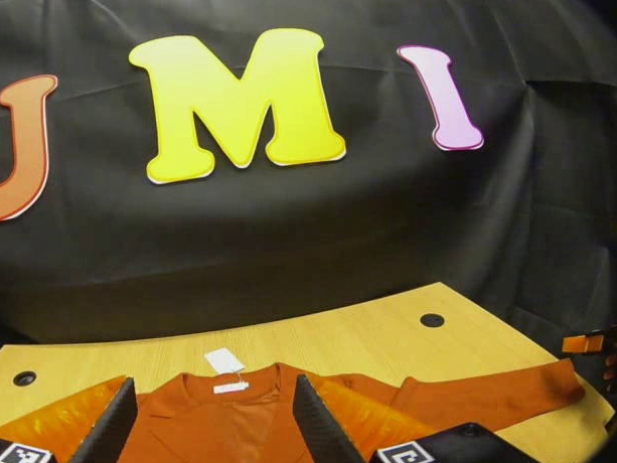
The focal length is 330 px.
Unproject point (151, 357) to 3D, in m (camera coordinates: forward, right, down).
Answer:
(0.514, -0.286, 0.276)

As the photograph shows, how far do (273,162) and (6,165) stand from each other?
498mm

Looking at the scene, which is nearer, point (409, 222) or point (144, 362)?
point (144, 362)

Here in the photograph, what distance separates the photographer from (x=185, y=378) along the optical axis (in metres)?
0.441

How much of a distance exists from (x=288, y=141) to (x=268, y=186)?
98 mm

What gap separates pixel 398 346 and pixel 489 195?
490 millimetres

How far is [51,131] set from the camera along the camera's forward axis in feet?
1.326

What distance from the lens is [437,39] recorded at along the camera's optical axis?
23.24 inches

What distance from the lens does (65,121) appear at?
0.411 metres

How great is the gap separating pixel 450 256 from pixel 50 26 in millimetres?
1053

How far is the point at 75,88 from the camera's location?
1.332 feet

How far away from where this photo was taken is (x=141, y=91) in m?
0.450

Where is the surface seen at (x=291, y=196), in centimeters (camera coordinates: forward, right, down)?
(56.7, -2.9, -6.9)

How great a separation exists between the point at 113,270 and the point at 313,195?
15.54 inches

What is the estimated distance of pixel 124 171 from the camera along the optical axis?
0.466m

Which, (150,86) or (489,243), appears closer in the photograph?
(150,86)

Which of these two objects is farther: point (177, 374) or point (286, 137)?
point (286, 137)

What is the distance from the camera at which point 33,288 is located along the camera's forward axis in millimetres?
445

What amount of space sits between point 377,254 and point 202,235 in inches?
14.08

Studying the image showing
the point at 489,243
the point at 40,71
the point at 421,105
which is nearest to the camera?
the point at 40,71

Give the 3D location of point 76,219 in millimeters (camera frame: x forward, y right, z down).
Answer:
(450, -394, -28)

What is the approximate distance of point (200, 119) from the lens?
1.619 feet

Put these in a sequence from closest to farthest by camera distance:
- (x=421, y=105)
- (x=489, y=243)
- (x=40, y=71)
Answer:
(x=40, y=71)
(x=421, y=105)
(x=489, y=243)
